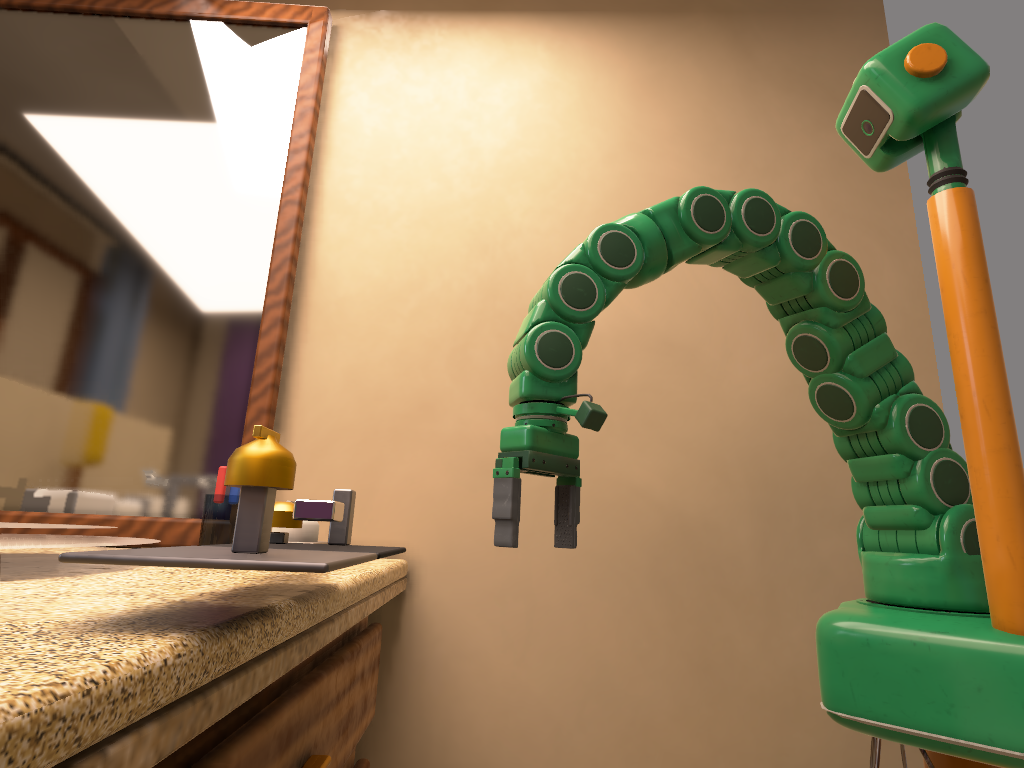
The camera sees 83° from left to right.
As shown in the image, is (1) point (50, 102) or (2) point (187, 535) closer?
(2) point (187, 535)

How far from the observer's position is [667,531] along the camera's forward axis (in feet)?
4.067

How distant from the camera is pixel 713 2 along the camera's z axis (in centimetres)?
159.8

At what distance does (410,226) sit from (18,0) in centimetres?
115.1

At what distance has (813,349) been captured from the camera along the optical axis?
2.793 feet

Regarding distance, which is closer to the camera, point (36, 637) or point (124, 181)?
point (36, 637)

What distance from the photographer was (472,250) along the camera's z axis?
4.543 ft

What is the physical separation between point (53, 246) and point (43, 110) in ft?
1.212

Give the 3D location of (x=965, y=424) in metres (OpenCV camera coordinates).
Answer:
(0.558, 0.050, 0.709)

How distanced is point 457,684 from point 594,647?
285 millimetres

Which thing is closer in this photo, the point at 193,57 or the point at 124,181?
the point at 124,181

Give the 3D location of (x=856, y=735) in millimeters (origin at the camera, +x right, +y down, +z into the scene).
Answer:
(691, 705, 1155)

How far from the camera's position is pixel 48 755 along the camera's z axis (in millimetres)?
222

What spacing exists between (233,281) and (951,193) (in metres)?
1.323

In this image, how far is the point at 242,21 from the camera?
1.468 m

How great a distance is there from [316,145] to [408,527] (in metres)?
0.964

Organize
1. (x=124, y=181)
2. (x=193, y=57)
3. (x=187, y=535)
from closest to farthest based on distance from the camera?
(x=187, y=535)
(x=124, y=181)
(x=193, y=57)

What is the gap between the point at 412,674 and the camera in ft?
3.778

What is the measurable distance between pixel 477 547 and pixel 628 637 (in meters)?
0.360

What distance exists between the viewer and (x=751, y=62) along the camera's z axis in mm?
1553

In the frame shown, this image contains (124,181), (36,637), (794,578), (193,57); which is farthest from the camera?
(193,57)

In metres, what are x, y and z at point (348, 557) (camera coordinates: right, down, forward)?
(-0.118, 0.125, 0.415)

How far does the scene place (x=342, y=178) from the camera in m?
1.419
